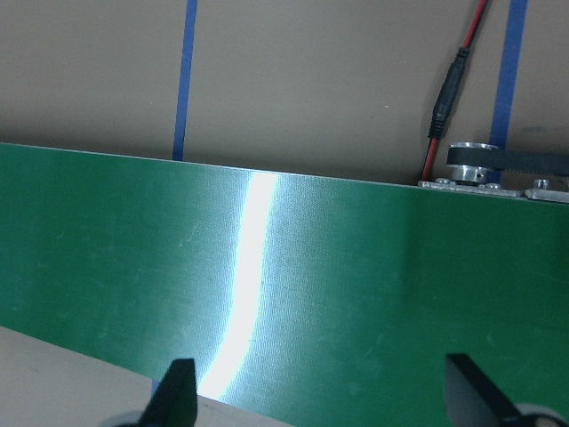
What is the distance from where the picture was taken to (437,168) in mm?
276

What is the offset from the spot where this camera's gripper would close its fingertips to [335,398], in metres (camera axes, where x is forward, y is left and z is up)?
(0.079, -0.016, -0.049)

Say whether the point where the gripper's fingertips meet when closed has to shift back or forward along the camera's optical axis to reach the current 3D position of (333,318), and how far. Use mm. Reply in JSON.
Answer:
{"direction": "forward", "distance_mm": 79}

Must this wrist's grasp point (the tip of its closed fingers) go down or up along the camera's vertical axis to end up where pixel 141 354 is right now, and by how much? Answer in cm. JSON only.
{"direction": "down", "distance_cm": 4.0}

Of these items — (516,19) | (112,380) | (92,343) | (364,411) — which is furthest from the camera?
(112,380)

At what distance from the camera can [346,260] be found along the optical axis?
235 mm

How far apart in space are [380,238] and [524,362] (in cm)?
9.4

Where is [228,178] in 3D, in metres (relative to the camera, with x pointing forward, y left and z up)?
(0.260, 0.039, 0.021)

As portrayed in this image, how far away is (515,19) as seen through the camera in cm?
25.7

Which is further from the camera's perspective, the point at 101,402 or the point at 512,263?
the point at 101,402

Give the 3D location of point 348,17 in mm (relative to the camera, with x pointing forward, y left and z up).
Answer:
(294, -42, 139)

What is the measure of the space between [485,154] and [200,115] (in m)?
0.220

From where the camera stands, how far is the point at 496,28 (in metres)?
0.261

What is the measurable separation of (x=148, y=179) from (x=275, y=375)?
154mm

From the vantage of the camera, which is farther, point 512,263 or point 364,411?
point 364,411

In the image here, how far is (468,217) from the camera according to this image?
8.34 inches

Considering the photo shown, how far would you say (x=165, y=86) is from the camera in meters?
0.351

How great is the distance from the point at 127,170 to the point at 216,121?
8.5 cm

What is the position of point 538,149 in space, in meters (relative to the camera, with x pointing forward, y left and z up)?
(0.256, -0.155, 0.039)

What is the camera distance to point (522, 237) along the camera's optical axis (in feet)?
0.667

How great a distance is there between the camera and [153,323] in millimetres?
282

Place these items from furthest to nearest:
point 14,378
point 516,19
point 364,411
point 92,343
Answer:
point 14,378, point 92,343, point 516,19, point 364,411

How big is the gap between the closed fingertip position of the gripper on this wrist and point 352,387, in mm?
90

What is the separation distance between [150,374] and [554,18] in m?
0.348

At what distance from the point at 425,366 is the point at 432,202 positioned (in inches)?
3.50

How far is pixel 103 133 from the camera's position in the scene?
0.377 metres
